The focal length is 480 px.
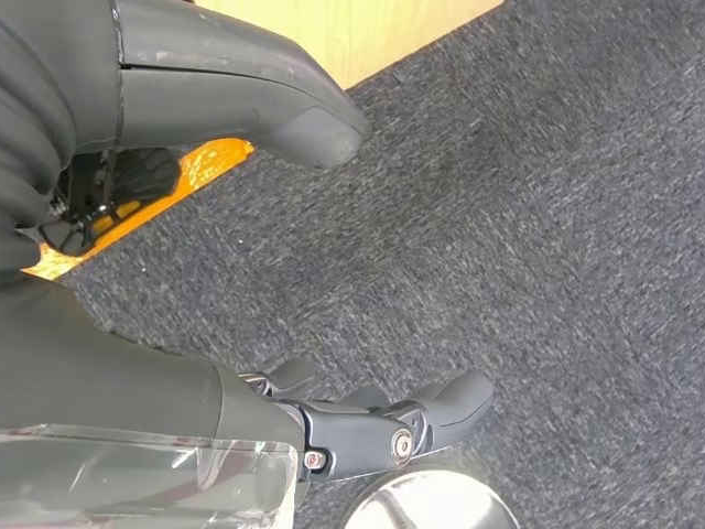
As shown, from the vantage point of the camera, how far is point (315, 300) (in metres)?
0.78

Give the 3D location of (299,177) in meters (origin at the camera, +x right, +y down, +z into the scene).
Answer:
(-0.090, -0.146, 0.810)

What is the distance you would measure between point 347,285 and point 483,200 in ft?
0.92

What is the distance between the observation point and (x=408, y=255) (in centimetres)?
79.9

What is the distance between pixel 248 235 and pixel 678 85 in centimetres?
85.0

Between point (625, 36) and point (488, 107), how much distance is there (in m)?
0.32

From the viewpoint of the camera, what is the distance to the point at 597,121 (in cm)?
86.1

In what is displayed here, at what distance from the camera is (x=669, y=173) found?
851 millimetres

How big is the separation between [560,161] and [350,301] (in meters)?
0.45

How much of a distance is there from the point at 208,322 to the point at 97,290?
0.592 ft

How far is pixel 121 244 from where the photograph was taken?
0.77m

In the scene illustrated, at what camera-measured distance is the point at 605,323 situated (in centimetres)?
79.1

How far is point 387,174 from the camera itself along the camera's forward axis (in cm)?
82.1

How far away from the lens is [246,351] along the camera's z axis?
757mm

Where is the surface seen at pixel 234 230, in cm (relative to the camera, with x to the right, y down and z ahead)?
(-19.4, -5.5, 78.8)

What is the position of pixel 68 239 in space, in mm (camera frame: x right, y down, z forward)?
(-440, -38, 743)

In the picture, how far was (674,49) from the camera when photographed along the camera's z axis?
89.9 centimetres

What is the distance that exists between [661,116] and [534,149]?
26.3cm
